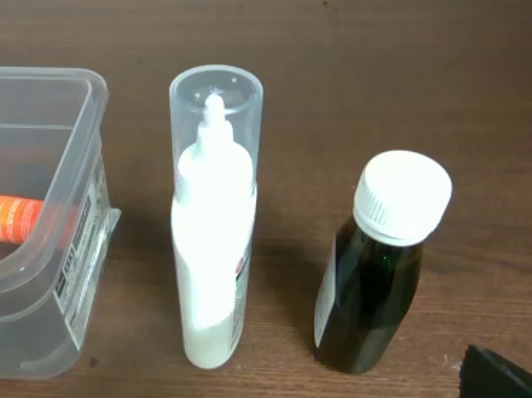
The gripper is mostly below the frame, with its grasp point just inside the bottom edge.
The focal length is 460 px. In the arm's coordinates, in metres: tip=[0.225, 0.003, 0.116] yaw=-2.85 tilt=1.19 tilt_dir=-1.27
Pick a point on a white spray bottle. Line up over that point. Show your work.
White spray bottle: at (214, 202)
Going straight down, the gripper lands: below the image
Error right in the image ≈ 0.004 m
Error up in the image ≈ 0.068 m
Image right, in the arm's axes = (cos(yaw), sin(yaw)) = (cos(-2.85), sin(-2.85)) = (-0.958, -0.287)
Image up, in the arm's axes = (-sin(yaw), cos(yaw)) = (0.287, -0.958)
Move = error right × image right + error up × image up = 0.004 × (-0.958, -0.287) + 0.068 × (0.287, -0.958) = (0.016, -0.066) m
Target = tip + move = (0.225, 0.003) + (0.016, -0.066) = (0.241, -0.063) m
Distance to move = √(0.016² + (-0.066)²) = 0.068 m
Lined up before moving (within 0.02 m)? 0.068 ≥ 0.02, so no
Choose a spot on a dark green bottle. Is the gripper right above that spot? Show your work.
Dark green bottle: at (403, 192)
Going straight down, the gripper lands: below the image
Error right in the image ≈ 0.066 m
Error up in the image ≈ 0.072 m
Image right, in the arm's axes = (cos(yaw), sin(yaw)) = (cos(-2.85), sin(-2.85)) = (-0.958, -0.287)
Image up, in the arm's axes = (-sin(yaw), cos(yaw)) = (0.287, -0.958)
Move = error right × image right + error up × image up = 0.066 × (-0.958, -0.287) + 0.072 × (0.287, -0.958) = (-0.043, -0.088) m
Target = tip + move = (0.225, 0.003) + (-0.043, -0.088) = (0.182, -0.085) m
Distance to move = √((-0.043)² + (-0.088)²) = 0.098 m
Lined up (within 0.02 m)? 0.098 ≥ 0.02, so no
